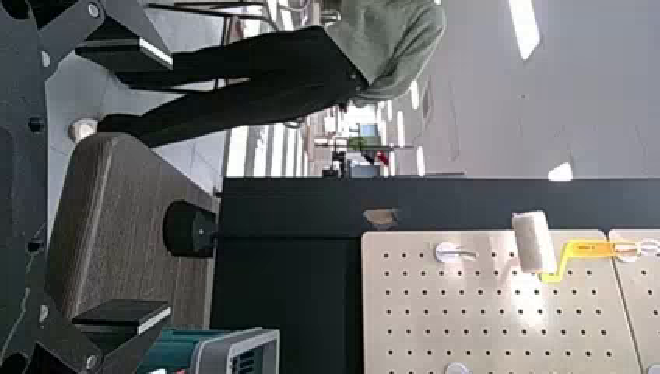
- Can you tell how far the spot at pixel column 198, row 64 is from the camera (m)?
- about 1.153 metres
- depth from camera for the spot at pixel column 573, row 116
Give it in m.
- about 2.614 metres
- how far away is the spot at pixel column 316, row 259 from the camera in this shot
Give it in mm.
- about 566 millimetres
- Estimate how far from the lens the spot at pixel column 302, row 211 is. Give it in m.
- about 0.592 metres
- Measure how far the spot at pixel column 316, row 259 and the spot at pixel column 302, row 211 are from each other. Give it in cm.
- about 8.7 centimetres
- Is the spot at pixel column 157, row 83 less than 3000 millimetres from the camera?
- yep
